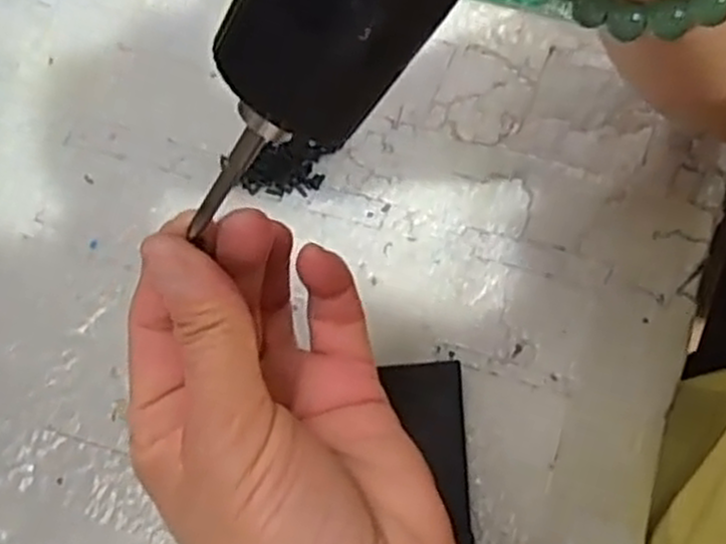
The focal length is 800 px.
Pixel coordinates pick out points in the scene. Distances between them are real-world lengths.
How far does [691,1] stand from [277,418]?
0.456ft

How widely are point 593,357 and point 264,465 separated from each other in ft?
0.631

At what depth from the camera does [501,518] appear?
0.305 m

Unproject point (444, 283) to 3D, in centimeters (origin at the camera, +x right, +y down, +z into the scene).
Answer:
(3.4, 0.5, 34.6)

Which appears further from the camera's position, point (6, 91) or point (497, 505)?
point (6, 91)

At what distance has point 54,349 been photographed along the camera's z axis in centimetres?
33.3

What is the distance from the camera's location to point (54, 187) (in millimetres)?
364

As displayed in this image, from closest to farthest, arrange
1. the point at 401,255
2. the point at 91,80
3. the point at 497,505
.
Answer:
the point at 497,505
the point at 401,255
the point at 91,80

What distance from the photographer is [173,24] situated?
1.311 ft

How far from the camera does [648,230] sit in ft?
1.162

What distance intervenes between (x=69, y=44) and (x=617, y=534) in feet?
1.096

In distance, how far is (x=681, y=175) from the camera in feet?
1.200

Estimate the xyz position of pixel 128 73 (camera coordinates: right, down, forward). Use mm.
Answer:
(-114, -96, 388)

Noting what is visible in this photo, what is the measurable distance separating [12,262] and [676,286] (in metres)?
0.288

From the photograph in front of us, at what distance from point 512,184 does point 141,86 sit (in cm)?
18.1

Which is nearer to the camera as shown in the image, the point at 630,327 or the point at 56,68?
the point at 630,327

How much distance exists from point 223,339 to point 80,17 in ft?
0.923

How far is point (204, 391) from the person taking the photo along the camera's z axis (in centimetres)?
18.2

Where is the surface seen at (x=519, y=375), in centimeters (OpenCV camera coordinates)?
(6.3, 4.3, 32.8)

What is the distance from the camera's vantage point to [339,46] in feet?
0.454

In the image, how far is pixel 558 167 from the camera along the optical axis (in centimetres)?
36.6

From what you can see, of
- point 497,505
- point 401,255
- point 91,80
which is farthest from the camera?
point 91,80

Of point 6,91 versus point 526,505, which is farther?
point 6,91
